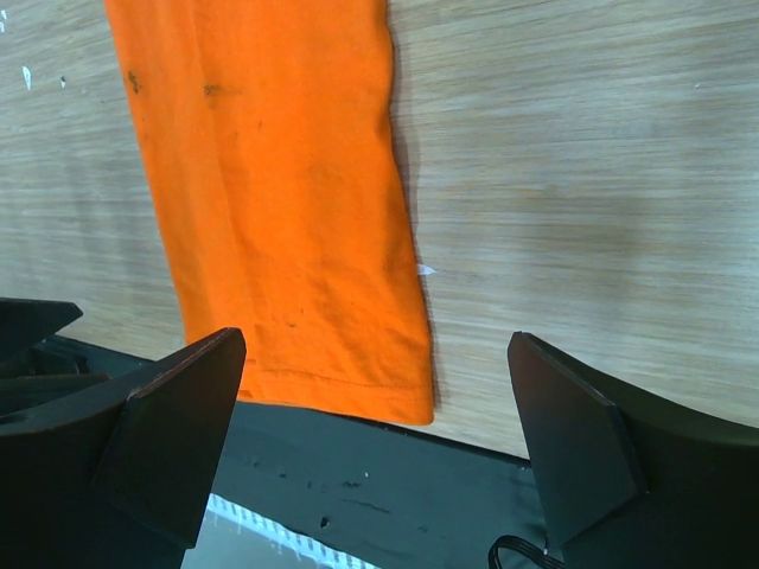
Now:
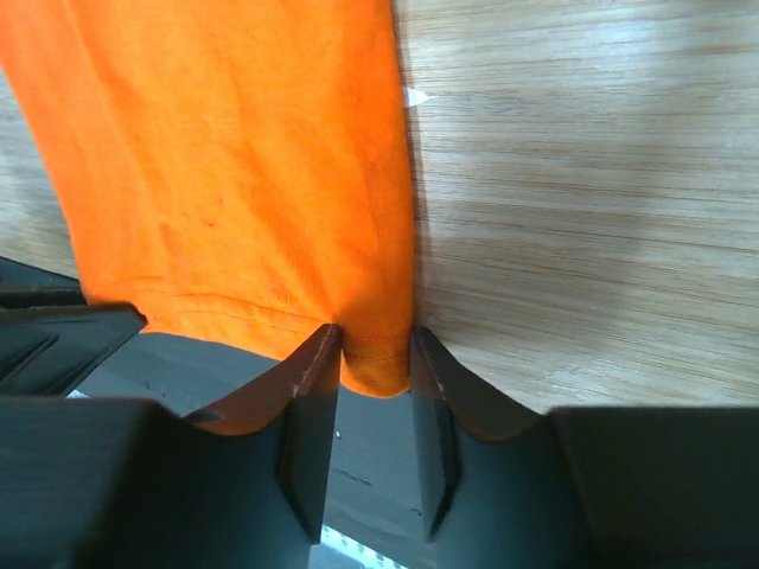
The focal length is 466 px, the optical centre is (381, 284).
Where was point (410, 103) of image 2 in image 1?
[422, 273]
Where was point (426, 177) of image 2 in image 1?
[432, 309]
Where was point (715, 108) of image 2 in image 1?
[563, 289]
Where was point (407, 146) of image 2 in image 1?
[421, 292]
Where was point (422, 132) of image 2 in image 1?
[429, 287]
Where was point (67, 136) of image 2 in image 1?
[194, 269]
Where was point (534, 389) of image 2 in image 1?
[495, 431]
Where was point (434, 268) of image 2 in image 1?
[436, 359]
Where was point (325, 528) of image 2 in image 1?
[344, 556]
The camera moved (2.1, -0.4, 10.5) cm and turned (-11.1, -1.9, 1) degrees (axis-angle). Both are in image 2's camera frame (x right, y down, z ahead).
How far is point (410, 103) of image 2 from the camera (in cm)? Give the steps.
In image 1: (422, 273)
Lens distortion: small
With the camera's turn undone = (422, 273) rotated by (11.1, 1.9, -1) degrees = (438, 180)
Parallax in y = 180 - 103 = 77 px
Pixels from centre = 180 - 284 = -104 px
Depth = (focal length * move down - pixels from centre * move ahead) / parallax = (466 * (-0.4) - (-104) * 10.5) / 77 = (-186.4 - (-1092)) / 77 = 905.6 / 77 = 11.8 cm
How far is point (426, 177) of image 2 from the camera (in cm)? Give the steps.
In image 1: (432, 309)
Lens distortion: small
With the camera's turn undone = (432, 309) rotated by (11.1, 1.9, -1) degrees = (448, 217)
Parallax in y = 217 - 177 = 40 px
Pixels from centre = 217 - 284 = -67 px
Depth = (focal length * move down - pixels from centre * move ahead) / parallax = (466 * (-0.4) - (-67) * 10.5) / 40 = (-186.4 - (-703.5)) / 40 = 517.1 / 40 = 12.9 cm
